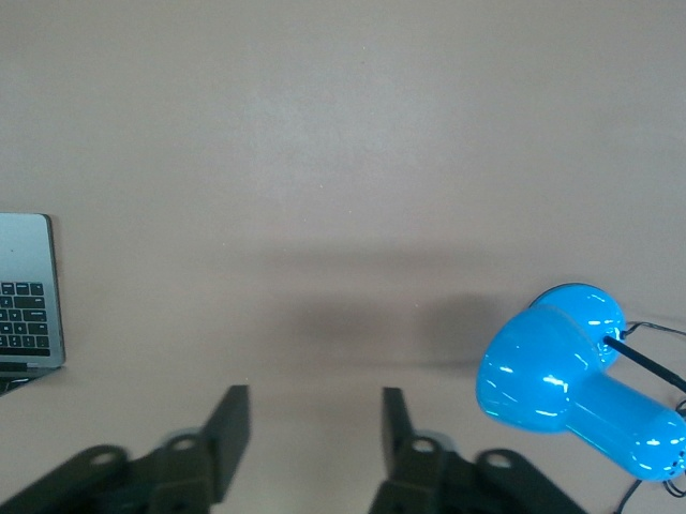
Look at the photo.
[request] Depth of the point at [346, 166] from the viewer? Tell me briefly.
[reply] The point at [346, 166] is at a depth of 0.527 m.
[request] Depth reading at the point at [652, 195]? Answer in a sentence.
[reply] The point at [652, 195] lies at roughly 0.534 m from the camera.
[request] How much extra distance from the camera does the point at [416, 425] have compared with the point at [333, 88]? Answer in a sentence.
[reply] The distance from the camera to the point at [416, 425] exceeds that to the point at [333, 88] by 0.077 m.
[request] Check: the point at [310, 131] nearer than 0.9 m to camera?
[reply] yes
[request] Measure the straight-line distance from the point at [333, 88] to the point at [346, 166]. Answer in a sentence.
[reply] In the real scene, the point at [333, 88] and the point at [346, 166] are separated by 0.096 m, point to point.
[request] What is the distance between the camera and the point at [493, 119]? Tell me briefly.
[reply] The camera depth at the point at [493, 119] is 0.518 m.
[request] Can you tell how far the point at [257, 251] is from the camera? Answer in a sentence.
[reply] The point at [257, 251] has a depth from the camera of 0.546 m.
